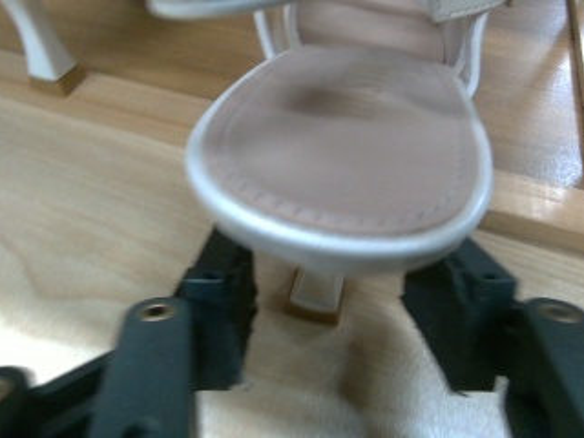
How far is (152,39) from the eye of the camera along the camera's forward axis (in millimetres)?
194

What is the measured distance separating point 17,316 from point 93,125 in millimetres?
84

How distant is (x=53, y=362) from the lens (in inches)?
4.18

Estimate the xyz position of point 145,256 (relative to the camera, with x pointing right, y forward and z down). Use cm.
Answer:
(-4.7, 12.8, 1.2)

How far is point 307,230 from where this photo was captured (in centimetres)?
7.0

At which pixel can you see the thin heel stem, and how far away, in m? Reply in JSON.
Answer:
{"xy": [316, 294], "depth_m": 0.117}

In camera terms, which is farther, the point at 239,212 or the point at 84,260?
the point at 84,260

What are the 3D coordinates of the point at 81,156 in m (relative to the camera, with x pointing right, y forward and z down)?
(-0.082, 0.155, -0.025)

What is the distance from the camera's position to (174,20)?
204 millimetres

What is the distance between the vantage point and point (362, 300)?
11.9 cm

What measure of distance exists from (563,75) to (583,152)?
5.0cm

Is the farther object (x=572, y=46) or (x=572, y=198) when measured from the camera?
(x=572, y=46)

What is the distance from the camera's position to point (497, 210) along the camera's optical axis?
0.422ft

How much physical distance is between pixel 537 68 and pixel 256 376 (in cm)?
18.3

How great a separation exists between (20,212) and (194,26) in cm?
12.3

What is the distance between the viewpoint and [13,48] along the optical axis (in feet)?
0.624

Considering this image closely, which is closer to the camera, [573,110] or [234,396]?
[234,396]

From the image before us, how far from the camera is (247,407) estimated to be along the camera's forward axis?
0.333 ft
